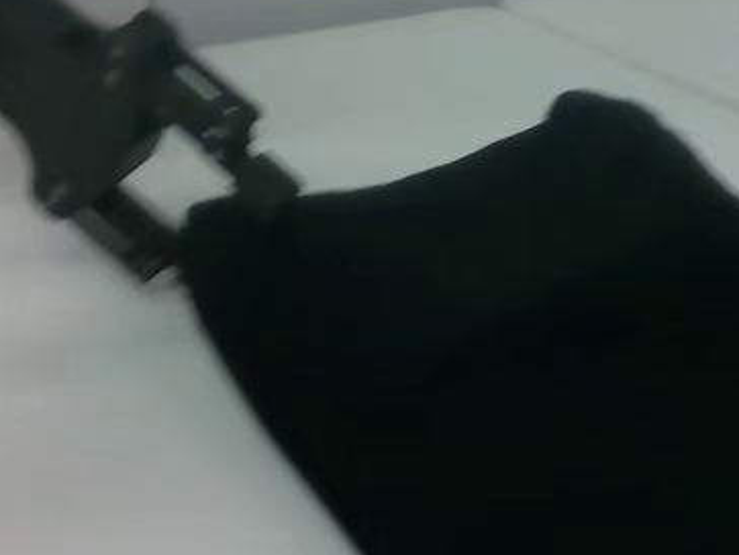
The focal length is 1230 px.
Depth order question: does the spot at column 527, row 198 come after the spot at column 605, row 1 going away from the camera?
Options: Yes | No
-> No
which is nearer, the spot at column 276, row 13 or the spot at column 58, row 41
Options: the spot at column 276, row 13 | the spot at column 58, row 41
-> the spot at column 58, row 41
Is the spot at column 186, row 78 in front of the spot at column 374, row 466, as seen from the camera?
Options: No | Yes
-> No
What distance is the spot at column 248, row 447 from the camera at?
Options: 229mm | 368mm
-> 368mm
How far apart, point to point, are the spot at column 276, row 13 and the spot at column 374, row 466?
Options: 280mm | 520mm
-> 520mm
